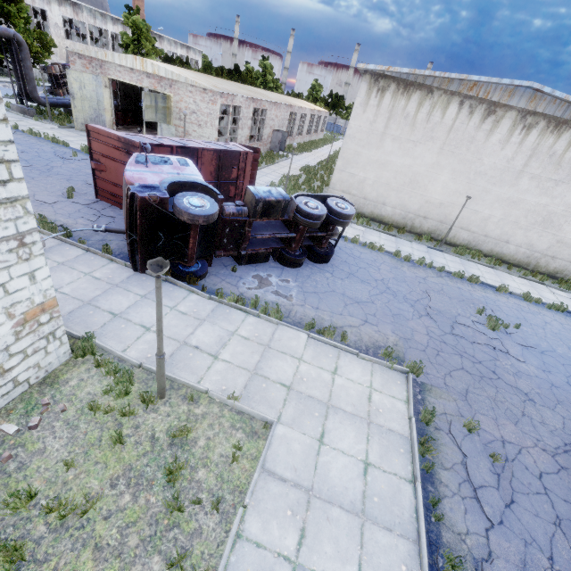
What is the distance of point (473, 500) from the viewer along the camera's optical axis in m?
5.79

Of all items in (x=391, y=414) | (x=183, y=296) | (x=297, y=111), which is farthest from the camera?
(x=297, y=111)

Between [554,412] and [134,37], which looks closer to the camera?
[554,412]

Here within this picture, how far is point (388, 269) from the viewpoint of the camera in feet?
45.8

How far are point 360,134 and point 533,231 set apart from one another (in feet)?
39.7

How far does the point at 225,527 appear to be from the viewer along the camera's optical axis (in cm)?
457

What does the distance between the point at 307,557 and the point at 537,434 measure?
706 cm

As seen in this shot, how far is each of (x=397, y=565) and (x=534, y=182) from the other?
1994cm

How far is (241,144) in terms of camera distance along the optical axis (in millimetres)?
15641

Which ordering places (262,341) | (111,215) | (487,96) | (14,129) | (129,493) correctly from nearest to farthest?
1. (129,493)
2. (262,341)
3. (111,215)
4. (487,96)
5. (14,129)

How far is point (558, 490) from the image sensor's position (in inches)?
251

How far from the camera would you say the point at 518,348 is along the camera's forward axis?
1070 centimetres

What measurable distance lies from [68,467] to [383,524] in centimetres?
546

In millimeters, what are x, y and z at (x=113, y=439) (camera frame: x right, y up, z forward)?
(-3036, -2721, 5047)

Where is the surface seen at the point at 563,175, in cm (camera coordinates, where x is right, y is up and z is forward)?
(1535, 608, 1577)

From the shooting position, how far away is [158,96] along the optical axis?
66.0 feet

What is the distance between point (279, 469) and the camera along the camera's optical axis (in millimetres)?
5383

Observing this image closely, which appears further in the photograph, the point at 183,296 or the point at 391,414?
the point at 183,296

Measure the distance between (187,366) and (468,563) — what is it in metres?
6.48

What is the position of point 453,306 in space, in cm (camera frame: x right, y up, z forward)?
(725, -90, 1230)

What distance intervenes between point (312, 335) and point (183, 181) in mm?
6130

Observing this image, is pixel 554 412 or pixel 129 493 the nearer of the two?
pixel 129 493

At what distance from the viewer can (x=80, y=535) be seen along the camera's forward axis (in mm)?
4133
